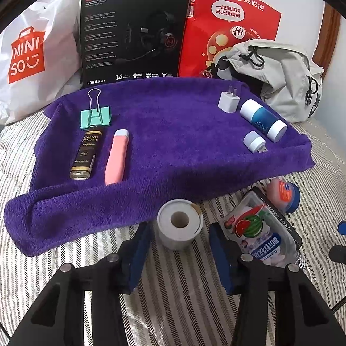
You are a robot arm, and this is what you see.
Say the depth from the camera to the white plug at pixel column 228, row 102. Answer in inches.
9.4 in.

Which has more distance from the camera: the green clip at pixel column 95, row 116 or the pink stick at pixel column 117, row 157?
The green clip.

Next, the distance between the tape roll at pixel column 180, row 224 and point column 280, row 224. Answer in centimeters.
7.3 cm.

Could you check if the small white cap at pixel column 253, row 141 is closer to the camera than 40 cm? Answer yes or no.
Yes.

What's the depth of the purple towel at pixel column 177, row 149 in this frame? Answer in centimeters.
17.8 cm.

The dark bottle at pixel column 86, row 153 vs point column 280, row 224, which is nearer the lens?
Point column 280, row 224.

